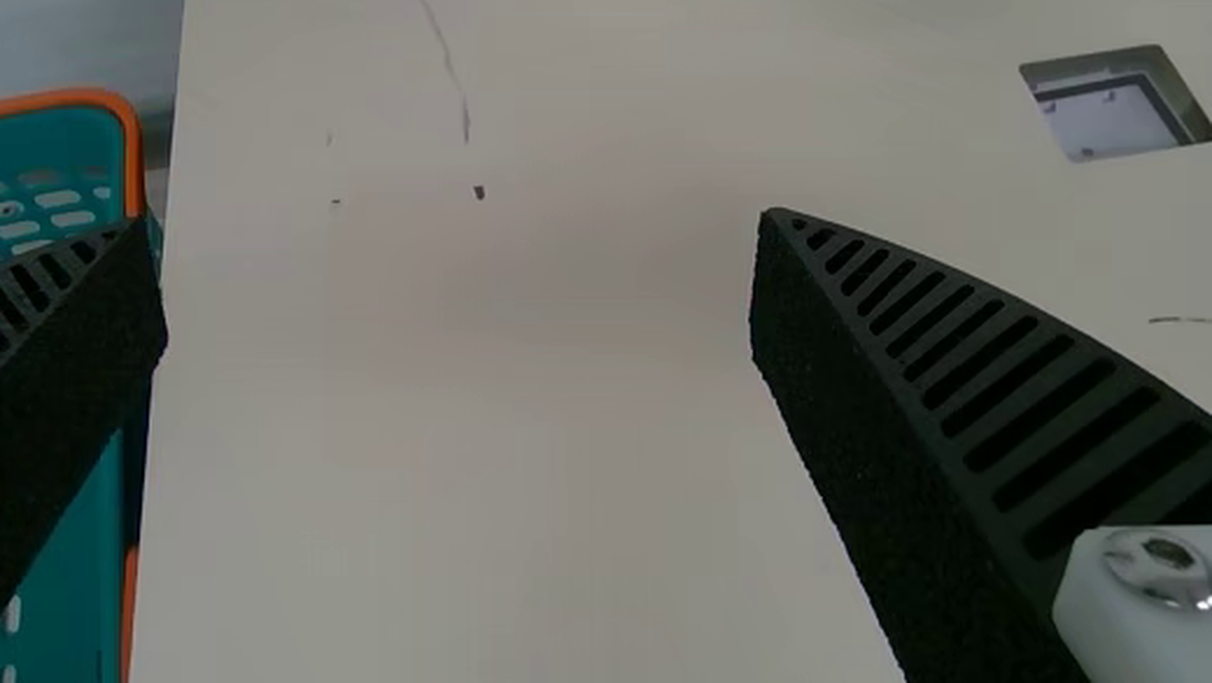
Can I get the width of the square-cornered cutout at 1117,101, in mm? I'd put it at 61 millimeters.
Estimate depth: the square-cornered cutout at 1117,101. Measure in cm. About 37.0 centimeters from the camera.
